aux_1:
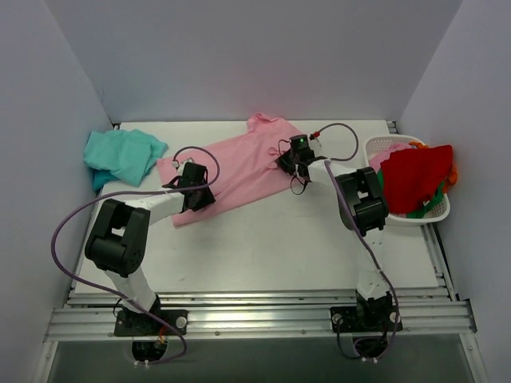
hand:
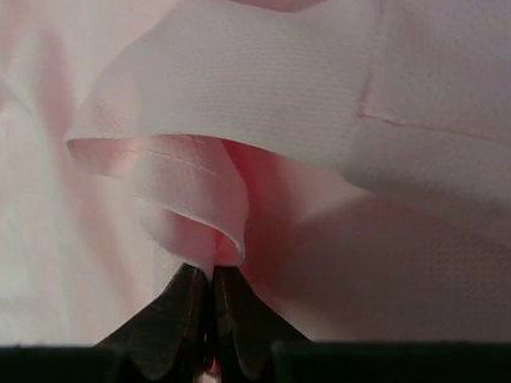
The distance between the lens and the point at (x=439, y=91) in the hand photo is 10 cm.
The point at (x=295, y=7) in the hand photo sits 12 cm from the camera.
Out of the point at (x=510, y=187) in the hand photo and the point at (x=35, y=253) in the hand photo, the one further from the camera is the point at (x=35, y=253) in the hand photo.
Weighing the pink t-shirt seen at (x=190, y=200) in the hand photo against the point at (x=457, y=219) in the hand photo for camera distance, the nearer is the point at (x=457, y=219) in the hand photo.
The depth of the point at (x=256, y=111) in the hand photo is 12 cm.
